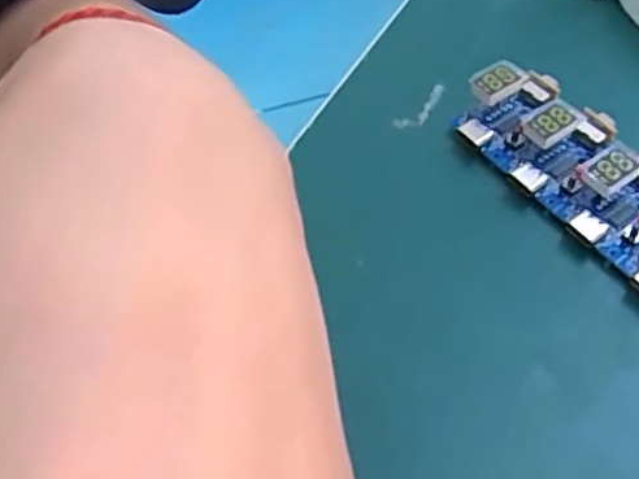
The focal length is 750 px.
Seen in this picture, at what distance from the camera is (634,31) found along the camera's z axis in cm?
23.9

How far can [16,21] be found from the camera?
223 mm

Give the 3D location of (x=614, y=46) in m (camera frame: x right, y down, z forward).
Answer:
(0.100, -0.065, 0.246)

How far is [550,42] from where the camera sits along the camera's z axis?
0.856 feet

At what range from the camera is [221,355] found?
0.283 ft

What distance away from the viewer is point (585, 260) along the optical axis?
19.3cm

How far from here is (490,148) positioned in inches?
8.39

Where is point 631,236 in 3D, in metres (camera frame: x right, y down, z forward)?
(0.080, -0.001, 0.188)

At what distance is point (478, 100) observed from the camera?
0.712 feet

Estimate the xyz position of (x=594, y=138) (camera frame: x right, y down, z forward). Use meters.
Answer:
(0.078, -0.029, 0.207)

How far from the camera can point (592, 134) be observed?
0.21 meters

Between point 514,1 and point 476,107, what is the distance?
6.6 cm

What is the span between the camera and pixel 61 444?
0.08 metres
